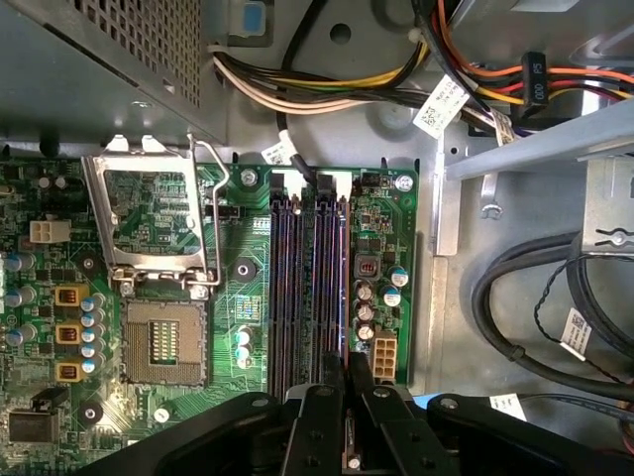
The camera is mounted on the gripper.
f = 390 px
If the ram is handed over to where the open CPU socket sits, which way does it travel in the image, left or right?
left
Panning which way, left or right, would be a mistake if you want the open CPU socket centred in the shot?
right
